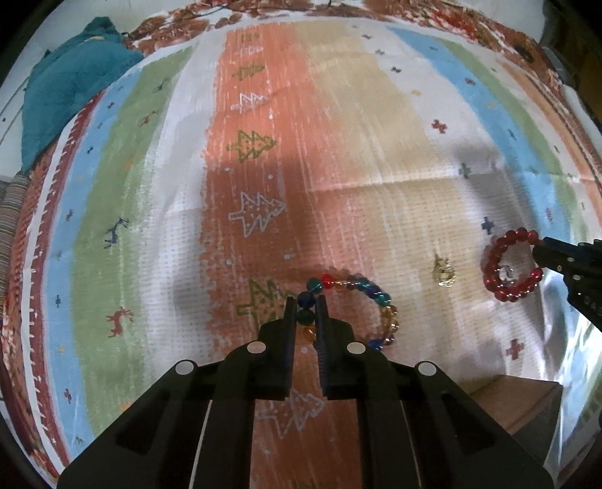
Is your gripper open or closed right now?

Nearly closed

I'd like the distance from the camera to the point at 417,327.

13.8 centimeters

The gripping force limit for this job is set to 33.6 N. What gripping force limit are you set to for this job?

My gripping force limit for this job is 33.6 N.

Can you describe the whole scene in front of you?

A striped cloth decorated with small trees and animals is spread out, with a patterned reddish-brown fabric around its edges and a teal cloth at the upper left. A multicolored beaded bracelet lies by the gripper's dark jaws, with a small gold item to its right. Farther right, a red beaded bracelet is beside another black gripper-like part.

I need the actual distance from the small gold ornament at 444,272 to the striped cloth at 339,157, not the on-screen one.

12.2 centimeters

